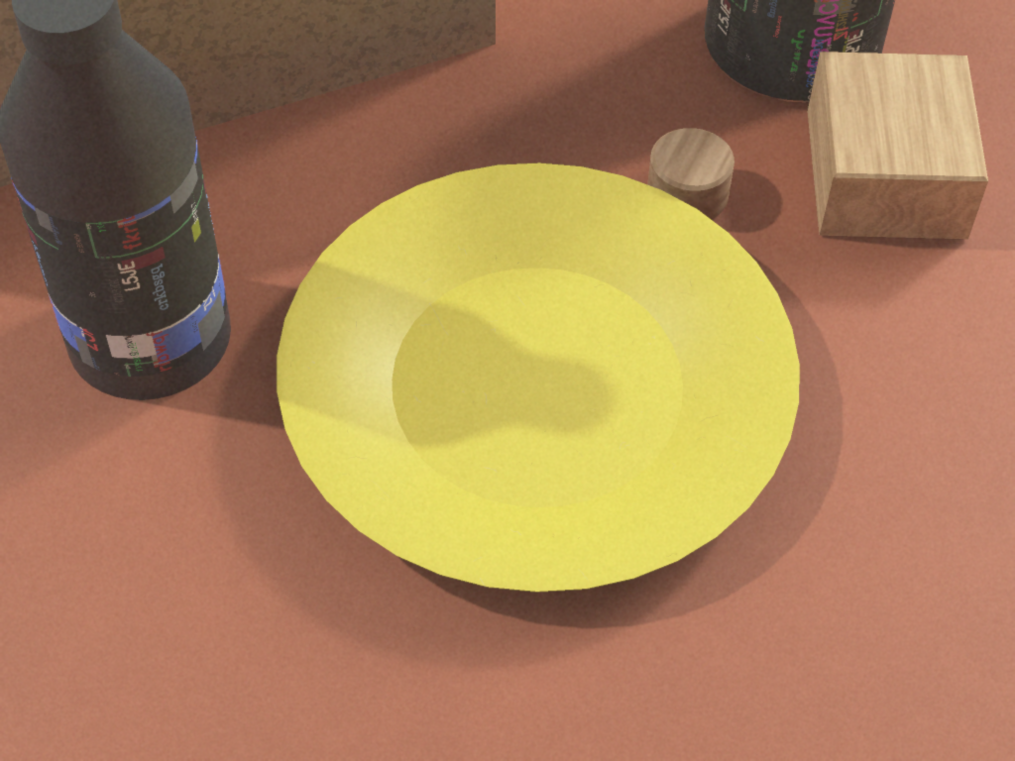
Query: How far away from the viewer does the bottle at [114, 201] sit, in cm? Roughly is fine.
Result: The camera is 57 cm from the bottle at [114, 201].
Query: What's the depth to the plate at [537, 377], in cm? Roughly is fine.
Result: 66 cm or so.
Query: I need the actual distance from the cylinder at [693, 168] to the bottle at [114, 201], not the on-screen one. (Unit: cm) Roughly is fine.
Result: Roughly 23 cm.
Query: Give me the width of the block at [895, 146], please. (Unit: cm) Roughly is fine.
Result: 7 cm, roughly.
